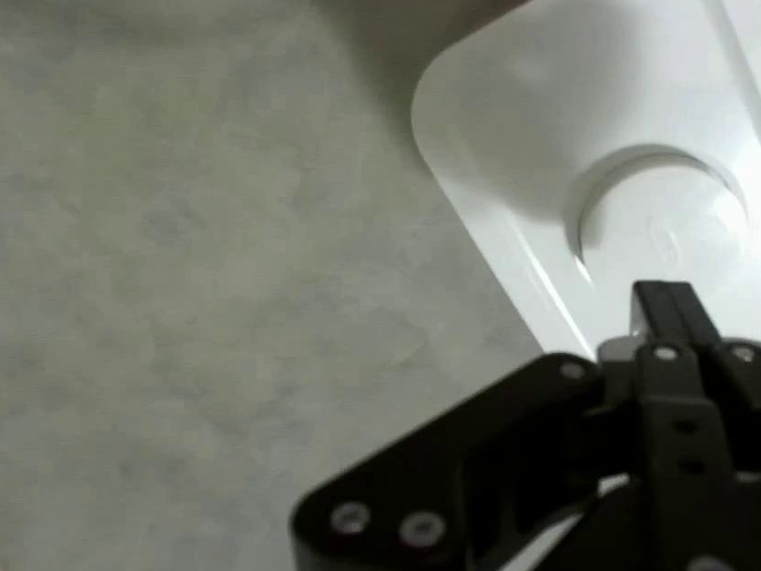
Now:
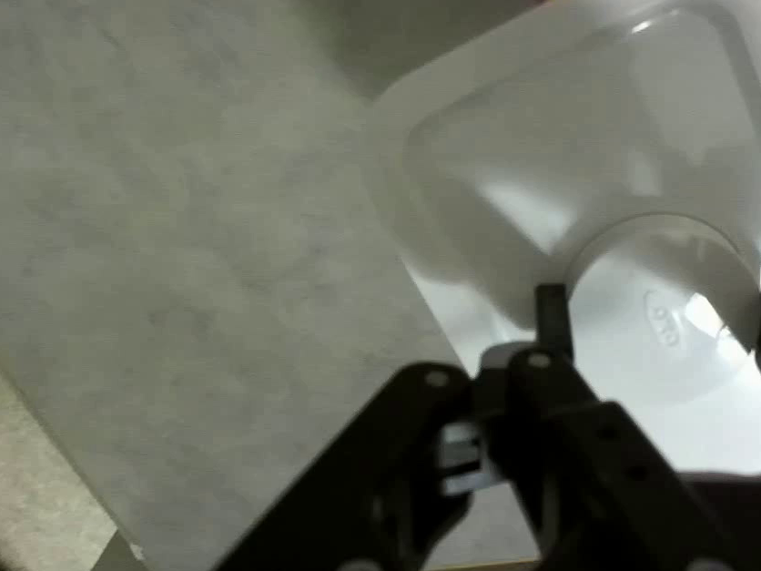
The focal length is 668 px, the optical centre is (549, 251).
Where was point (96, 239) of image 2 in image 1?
[63, 396]
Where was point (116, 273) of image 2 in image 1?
[85, 428]
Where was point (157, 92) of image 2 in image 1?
[118, 252]
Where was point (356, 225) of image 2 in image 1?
[326, 362]
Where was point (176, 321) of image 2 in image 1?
[148, 471]
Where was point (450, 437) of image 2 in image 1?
on the gripper
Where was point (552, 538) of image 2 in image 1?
on the gripper
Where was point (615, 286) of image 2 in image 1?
moved
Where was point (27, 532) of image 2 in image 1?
out of view
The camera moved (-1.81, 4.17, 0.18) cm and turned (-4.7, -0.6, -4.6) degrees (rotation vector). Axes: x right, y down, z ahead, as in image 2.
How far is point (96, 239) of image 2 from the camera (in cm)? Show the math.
Match in image 1: (63, 396)
Lens distortion: small
Without the rotation = (63, 396) rotated by (4.7, 0.6, 4.6) degrees = (72, 301)
Disparity in y = 301 − 239 = 62 px
Pixels from centre = 301 − 251 = 50 px
Depth = (focal length × move down − pixels from centre × move ahead) ÷ disparity = (668 × 4.17 − 50 × 0.18) ÷ 62 = (2785.56 − 9) ÷ 62 = 2776.56 ÷ 62 = 44.8 cm
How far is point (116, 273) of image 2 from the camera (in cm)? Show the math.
Match in image 1: (85, 428)
Lens distortion: small
Without the rotation = (85, 428) rotated by (4.7, 0.6, 4.6) degrees = (92, 333)
Disparity in y = 333 − 273 = 60 px
Pixels from centre = 333 − 251 = 82 px
Depth = (focal length × move down − pixels from centre × move ahead) ÷ disparity = (668 × 4.17 − 82 × 0.18) ÷ 60 = (2785.56 − 14.76) ÷ 60 = 2770.8 ÷ 60 = 46.2 cm
